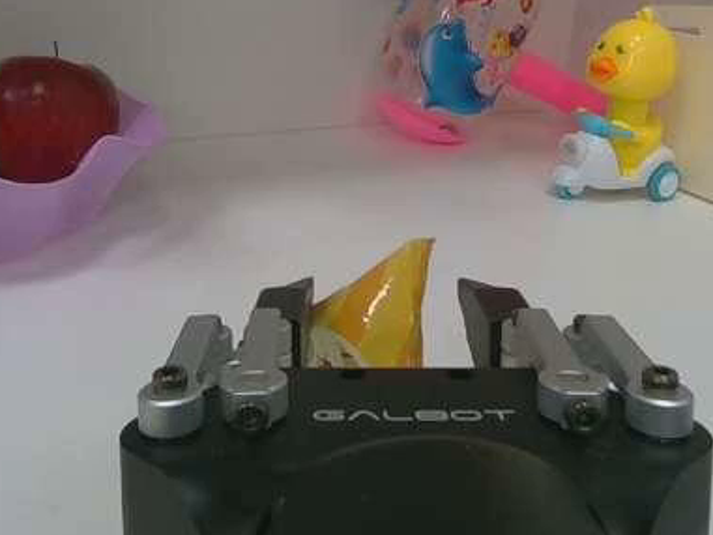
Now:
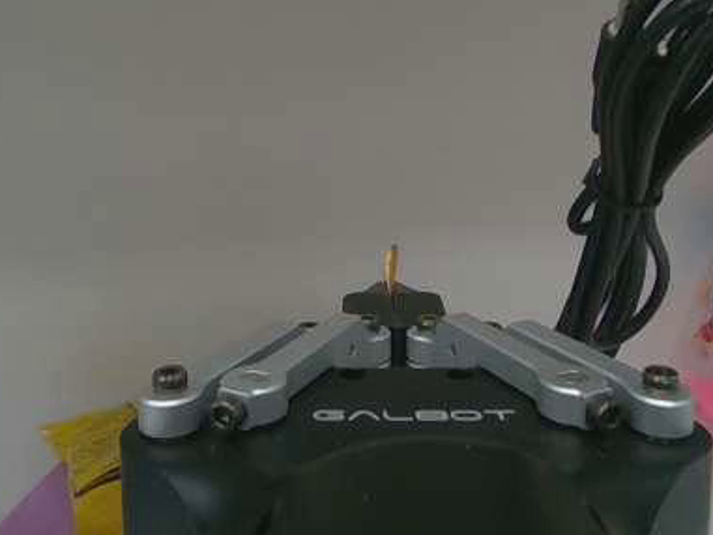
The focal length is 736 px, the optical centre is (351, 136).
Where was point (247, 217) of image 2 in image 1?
out of view
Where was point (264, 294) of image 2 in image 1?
out of view
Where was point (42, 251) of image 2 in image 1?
out of view
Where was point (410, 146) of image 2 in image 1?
out of view
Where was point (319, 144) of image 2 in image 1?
out of view
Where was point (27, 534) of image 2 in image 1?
out of view
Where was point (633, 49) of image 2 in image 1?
out of view
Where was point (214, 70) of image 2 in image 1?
out of view
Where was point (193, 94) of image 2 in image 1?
out of view
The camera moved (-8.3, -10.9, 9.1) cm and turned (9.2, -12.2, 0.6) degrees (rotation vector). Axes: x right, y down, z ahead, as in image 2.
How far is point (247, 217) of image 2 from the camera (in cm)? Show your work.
Same point in image 1: out of view, so can't triangulate
Depth ≈ 41.9 cm
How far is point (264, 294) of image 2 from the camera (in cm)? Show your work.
Same point in image 1: out of view, so can't triangulate
Depth ≈ 42.8 cm
